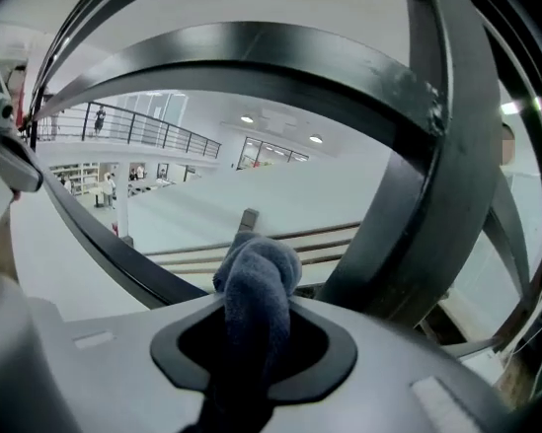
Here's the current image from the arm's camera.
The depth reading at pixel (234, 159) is 7.54 m.
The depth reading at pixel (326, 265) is 1.59 m.
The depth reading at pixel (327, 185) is 1.45 m.
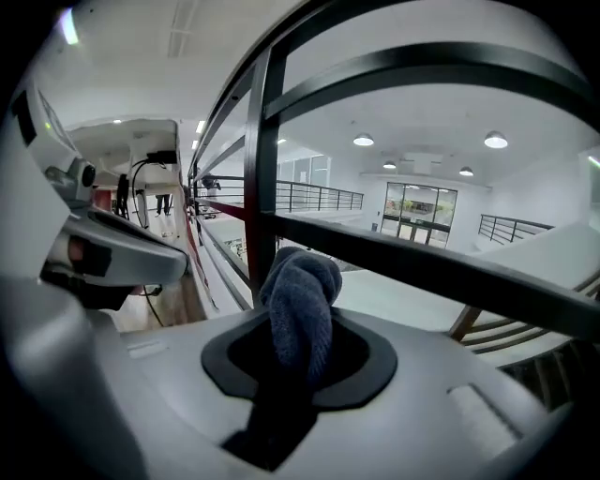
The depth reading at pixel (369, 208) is 7.19 m.
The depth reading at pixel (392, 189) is 6.37 m.
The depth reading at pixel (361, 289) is 1.75 m.
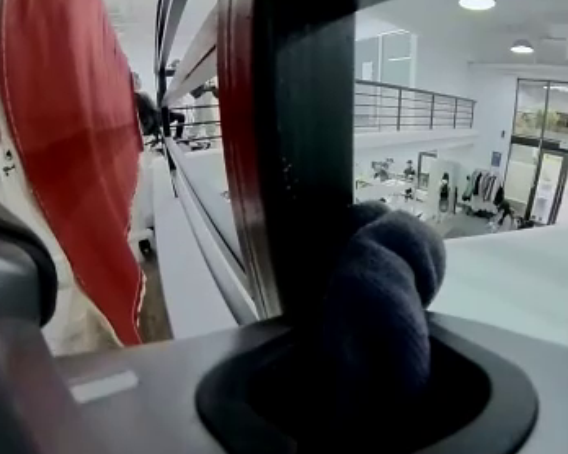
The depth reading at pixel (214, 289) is 0.75 m.
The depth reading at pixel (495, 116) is 4.72 m.
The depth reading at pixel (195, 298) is 0.73 m.
